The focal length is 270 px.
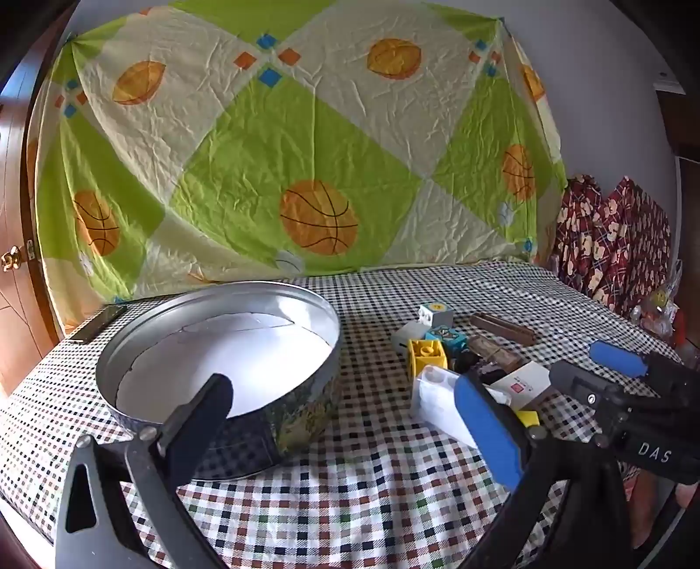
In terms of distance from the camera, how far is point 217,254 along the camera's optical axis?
51.6 centimetres

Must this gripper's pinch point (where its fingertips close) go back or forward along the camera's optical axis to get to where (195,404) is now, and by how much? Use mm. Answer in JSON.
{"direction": "back", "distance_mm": 50}

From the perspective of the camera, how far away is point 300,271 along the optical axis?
57.4 cm

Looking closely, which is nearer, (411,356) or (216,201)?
(411,356)

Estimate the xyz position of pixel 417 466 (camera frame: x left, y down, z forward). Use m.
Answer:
(-0.057, 0.127, 0.169)

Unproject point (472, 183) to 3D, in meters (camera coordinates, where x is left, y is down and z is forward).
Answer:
(-0.314, -0.280, 0.546)

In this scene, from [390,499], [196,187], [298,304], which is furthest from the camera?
[196,187]

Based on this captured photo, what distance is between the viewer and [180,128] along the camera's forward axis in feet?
1.222

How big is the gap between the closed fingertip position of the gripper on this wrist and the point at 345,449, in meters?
0.103

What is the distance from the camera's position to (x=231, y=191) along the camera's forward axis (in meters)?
0.455

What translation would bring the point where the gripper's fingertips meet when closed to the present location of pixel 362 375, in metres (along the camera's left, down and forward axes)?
(-0.023, 0.047, 0.149)

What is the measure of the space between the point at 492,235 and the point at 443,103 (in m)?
0.355

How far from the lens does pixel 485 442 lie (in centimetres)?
7.6

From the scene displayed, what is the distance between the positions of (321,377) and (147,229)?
1.697 ft

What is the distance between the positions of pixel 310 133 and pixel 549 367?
0.549 m

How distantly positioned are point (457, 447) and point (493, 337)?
20.2 centimetres

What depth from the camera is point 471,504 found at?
12.8cm

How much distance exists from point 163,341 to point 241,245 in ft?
0.880

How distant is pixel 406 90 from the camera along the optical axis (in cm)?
43.7

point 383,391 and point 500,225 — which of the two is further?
point 500,225

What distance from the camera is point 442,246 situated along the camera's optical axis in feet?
1.960

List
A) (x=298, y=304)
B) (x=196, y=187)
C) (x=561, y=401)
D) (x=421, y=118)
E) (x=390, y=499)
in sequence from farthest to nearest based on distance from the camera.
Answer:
(x=421, y=118) → (x=196, y=187) → (x=298, y=304) → (x=561, y=401) → (x=390, y=499)

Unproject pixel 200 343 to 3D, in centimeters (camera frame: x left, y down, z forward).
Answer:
(19.4, 6.0, 32.8)

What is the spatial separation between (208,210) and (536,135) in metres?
0.899

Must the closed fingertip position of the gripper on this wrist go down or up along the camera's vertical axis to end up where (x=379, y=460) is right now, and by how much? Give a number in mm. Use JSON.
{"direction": "down", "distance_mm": 87}

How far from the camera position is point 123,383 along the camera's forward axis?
0.219 metres
